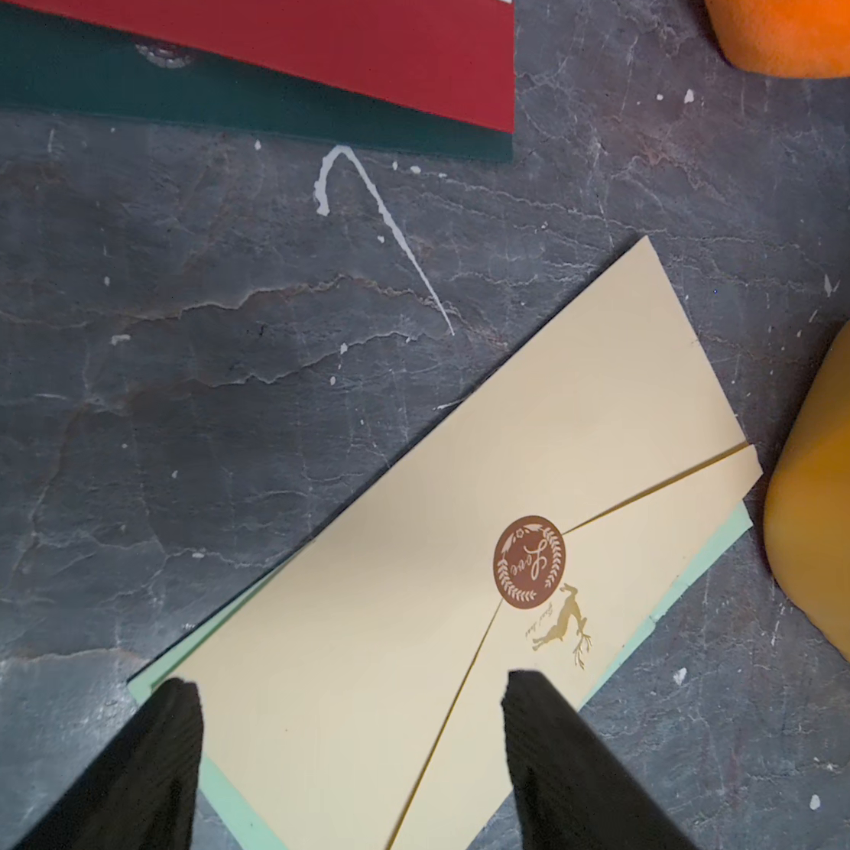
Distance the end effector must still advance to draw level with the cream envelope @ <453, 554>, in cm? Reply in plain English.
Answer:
The forward offset of the cream envelope @ <453, 554> from the gripper's fingertips along the approach axis is 7.1 centimeters.
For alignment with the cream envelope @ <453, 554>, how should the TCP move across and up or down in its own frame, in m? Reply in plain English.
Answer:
The in-plane displacement from the gripper axis to the cream envelope @ <453, 554> amounts to 0.034 meters to the right and 0.026 meters down.
